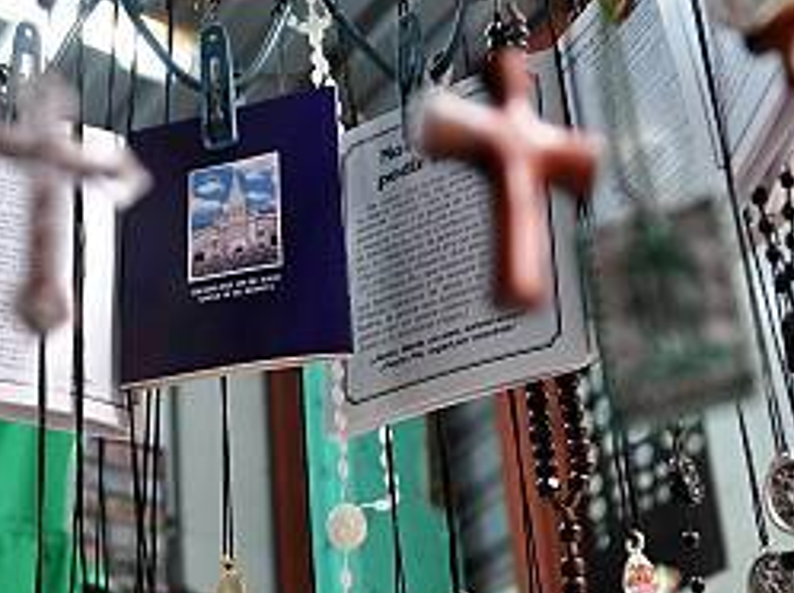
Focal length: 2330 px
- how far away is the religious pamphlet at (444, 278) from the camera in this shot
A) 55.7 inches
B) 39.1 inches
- B)
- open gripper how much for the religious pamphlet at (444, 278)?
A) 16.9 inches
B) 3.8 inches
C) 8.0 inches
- B)
